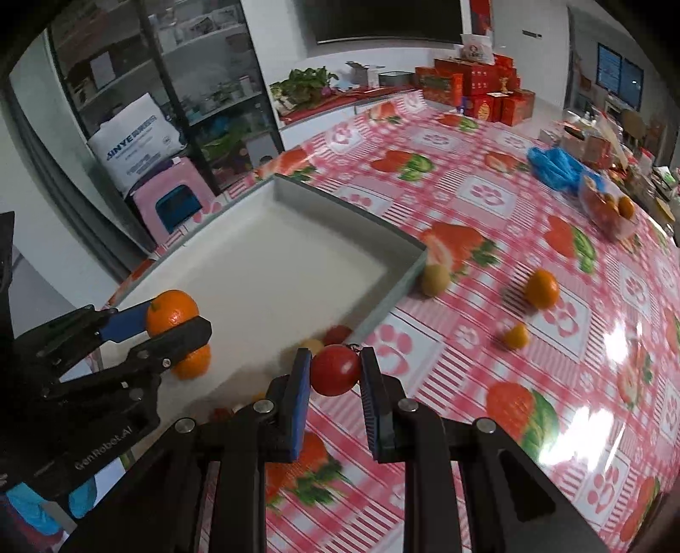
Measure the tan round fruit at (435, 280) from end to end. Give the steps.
Actual size ~ 2.5 cm
Edges: (435, 264), (435, 296)
Size in the image = 296 - 264 = 32 px
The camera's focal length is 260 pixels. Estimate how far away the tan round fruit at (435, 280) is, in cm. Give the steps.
Distance = focal length * actual size / size in the image = 260 * 2.5 / 32 = 20.3 cm
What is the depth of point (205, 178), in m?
1.210
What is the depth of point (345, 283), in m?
0.226
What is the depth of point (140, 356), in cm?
9.5
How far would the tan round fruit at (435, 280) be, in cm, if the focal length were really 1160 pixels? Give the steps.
Distance = focal length * actual size / size in the image = 1160 * 2.5 / 32 = 90.6 cm
